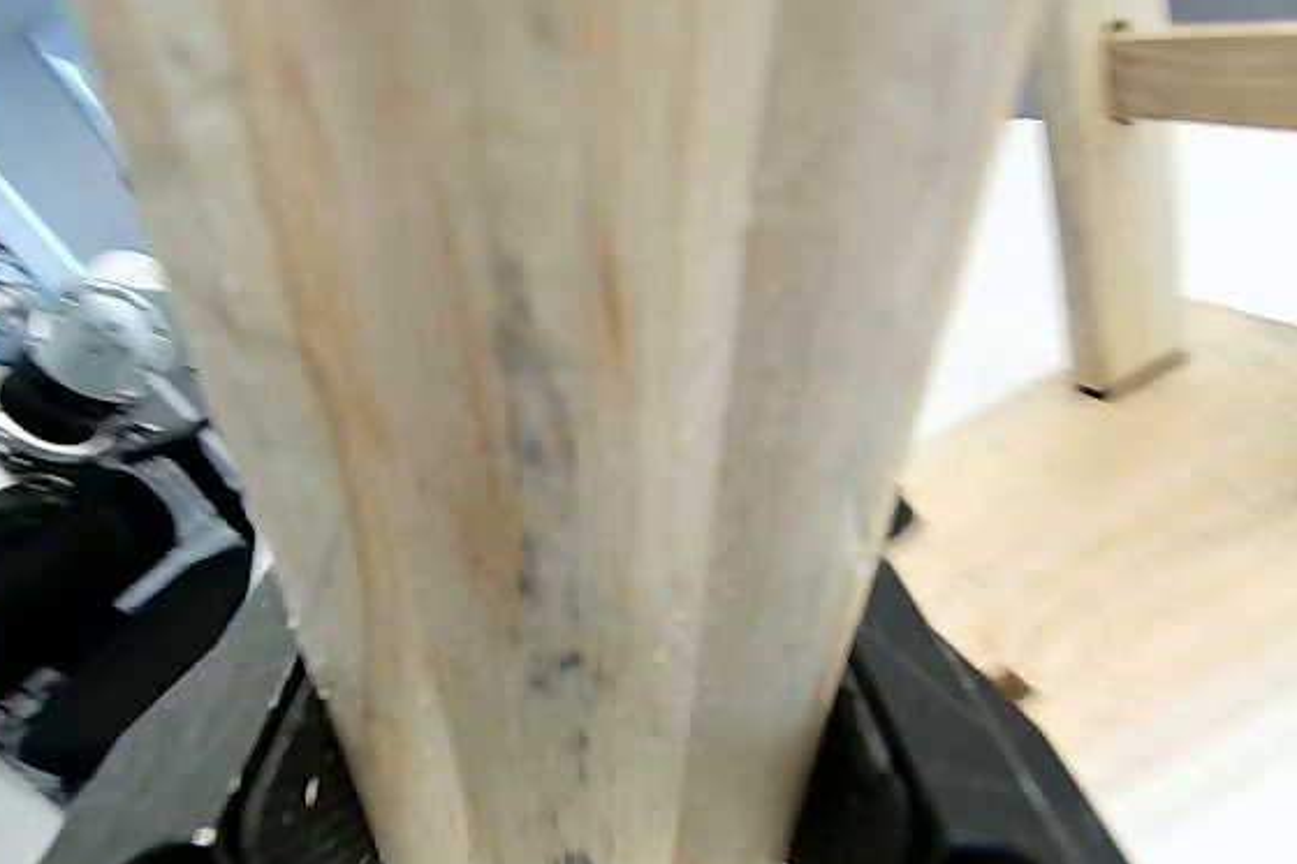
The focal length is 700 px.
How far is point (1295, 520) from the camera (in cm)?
21.8
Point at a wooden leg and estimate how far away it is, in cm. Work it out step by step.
Pixel: (1115, 191)
Edges: (1050, 140), (1168, 135)
Size in the image = √((1168 − 1050)² + (140 − 135)²) = 118 px
Actual size ≈ 4.0 cm
Distance = focal length × actual size ÷ size in the image = 700 × 4.0 ÷ 118 = 23.7 cm
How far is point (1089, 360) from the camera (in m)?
0.286
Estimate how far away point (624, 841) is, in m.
0.064
